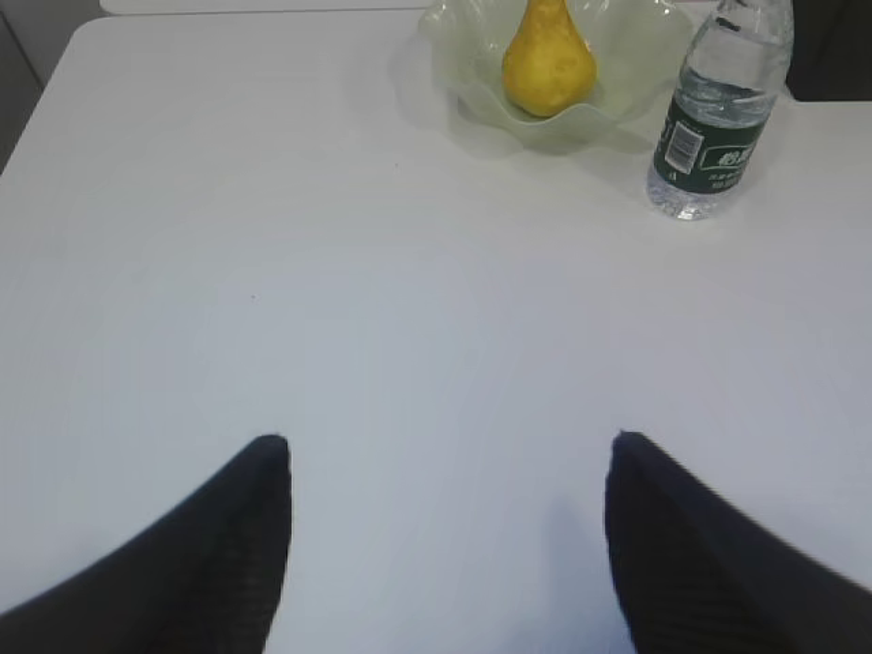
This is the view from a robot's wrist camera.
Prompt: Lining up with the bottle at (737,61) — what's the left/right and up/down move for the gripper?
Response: Right 16.8 cm, up 6.3 cm

